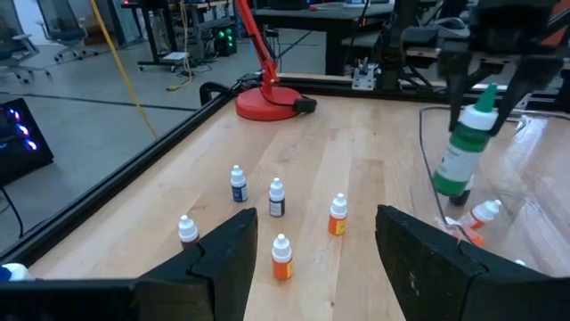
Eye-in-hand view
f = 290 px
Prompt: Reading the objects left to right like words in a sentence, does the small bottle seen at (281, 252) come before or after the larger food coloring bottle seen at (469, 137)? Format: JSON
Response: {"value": "before"}

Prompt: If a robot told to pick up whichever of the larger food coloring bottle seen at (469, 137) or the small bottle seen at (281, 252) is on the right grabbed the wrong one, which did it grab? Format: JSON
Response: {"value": "the small bottle"}

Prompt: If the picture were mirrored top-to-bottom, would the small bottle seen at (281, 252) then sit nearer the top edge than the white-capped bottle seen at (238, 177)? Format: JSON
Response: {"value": "yes"}

